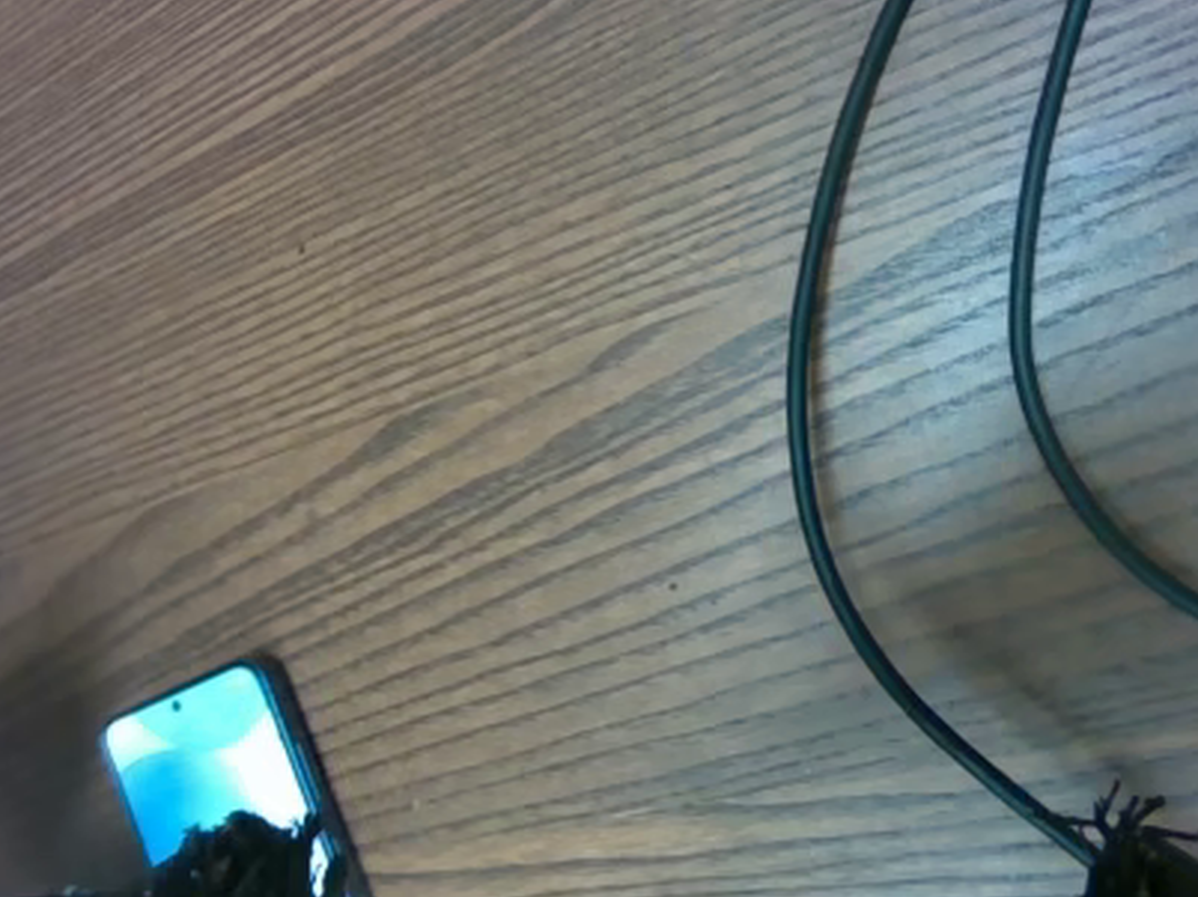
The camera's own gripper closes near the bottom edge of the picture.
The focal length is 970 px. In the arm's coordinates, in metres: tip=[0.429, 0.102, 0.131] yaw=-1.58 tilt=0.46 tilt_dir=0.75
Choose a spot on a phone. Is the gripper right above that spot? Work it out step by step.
Phone: pixel (210, 749)
Where the gripper would land: (900, 609)
Offset right in the image ≈ -0.206 m
Offset up in the image ≈ -0.057 m
Image right, in the arm's axes = (cos(yaw), sin(yaw)) = (cos(-1.58), sin(-1.58)) = (-0.009, -1.000)
Image up, in the arm's axes = (-sin(yaw), cos(yaw)) = (1.000, -0.009)
Move = offset right × image right + offset up × image up = -0.206 × (-0.009, -1.000) + (-0.057) × (1.000, -0.009) = (-0.055, 0.207) m
Goal = tip + move = (0.429, 0.102) + (-0.055, 0.207) = (0.374, 0.309) m
Distance to move = √((-0.055)² + 0.207²) = 0.214 m
Lined up (within 0.02 m)? 0.214 ≥ 0.02, so no
